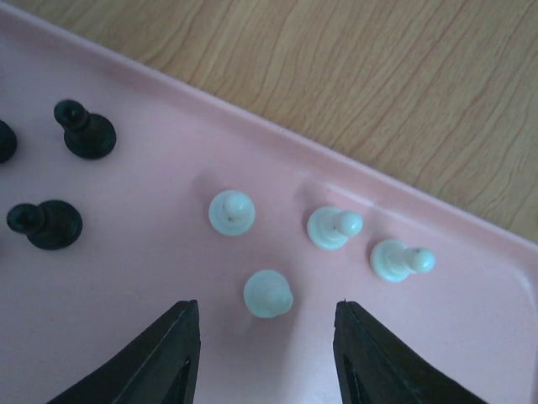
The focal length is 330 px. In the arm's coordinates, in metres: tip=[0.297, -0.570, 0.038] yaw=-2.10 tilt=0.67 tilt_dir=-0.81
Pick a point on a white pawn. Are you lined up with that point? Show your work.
White pawn: at (392, 260)
Spot straight below the gripper: (259, 316)
Gap right in the picture ≈ 0.047 m
Gap up in the picture ≈ 0.019 m
Picture right, in the arm's axes = (cos(yaw), sin(yaw)) = (cos(-2.10), sin(-2.10)) = (-0.505, -0.863)
Picture up, in the arm's axes = (-sin(yaw), cos(yaw)) = (0.863, -0.505)
Move = gap right × picture right + gap up × picture up = 0.047 × (-0.505, -0.863) + 0.019 × (0.863, -0.505) = (-0.007, -0.050) m
Target = tip + move = (0.297, -0.570) + (-0.007, -0.050) = (0.290, -0.620) m
Distance to move = √((-0.007)² + (-0.050)²) = 0.050 m
Lined up (within 0.02 m)? 0.050 ≥ 0.02, so no
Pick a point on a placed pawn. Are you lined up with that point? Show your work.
Placed pawn: at (88, 132)
Spot straight below the gripper: (259, 316)
Gap right in the picture ≈ -0.056 m
Gap up in the picture ≈ 0.056 m
Picture right, in the arm's axes = (cos(yaw), sin(yaw)) = (cos(-2.10), sin(-2.10)) = (-0.505, -0.863)
Picture up, in the arm's axes = (-sin(yaw), cos(yaw)) = (0.863, -0.505)
Move = gap right × picture right + gap up × picture up = -0.056 × (-0.505, -0.863) + 0.056 × (0.863, -0.505) = (0.077, 0.020) m
Target = tip + move = (0.297, -0.570) + (0.077, 0.020) = (0.374, -0.550) m
Distance to move = √(0.077² + 0.020²) = 0.080 m
Lined up (within 0.02 m)? 0.080 ≥ 0.02, so no
